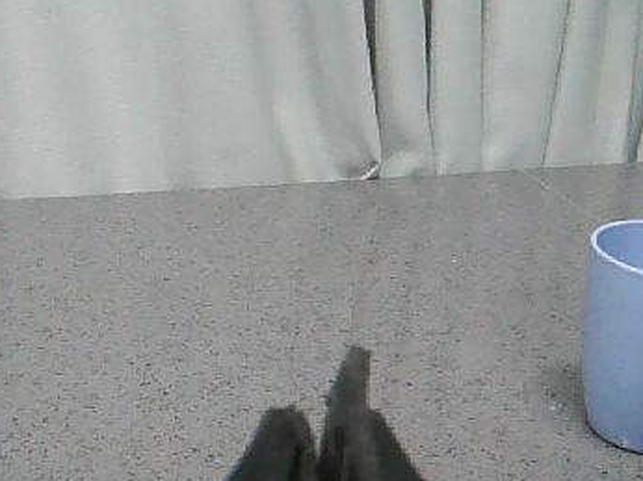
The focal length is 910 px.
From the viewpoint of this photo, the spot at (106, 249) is seventy centimetres away.
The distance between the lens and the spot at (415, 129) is eighty-seven centimetres.
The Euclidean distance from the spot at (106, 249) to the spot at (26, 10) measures twenty-one centimetres.
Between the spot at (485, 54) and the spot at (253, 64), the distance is twenty-three centimetres.
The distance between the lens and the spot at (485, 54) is eighty-seven centimetres.
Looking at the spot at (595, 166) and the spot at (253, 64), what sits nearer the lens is the spot at (253, 64).
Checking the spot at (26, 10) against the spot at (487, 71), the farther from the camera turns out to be the spot at (487, 71).
